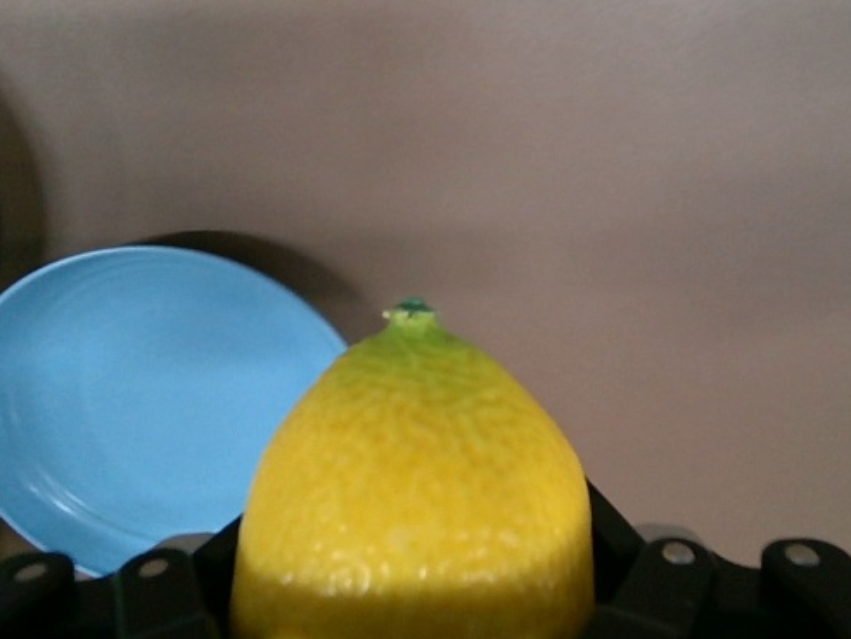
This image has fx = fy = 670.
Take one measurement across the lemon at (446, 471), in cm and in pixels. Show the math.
Actual size ≈ 5.4 cm
Edges: (256, 471), (582, 471)
Size in pixels = 582 − 256 = 326 px
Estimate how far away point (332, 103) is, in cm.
29.9
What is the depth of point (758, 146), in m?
0.316
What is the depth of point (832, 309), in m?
0.346
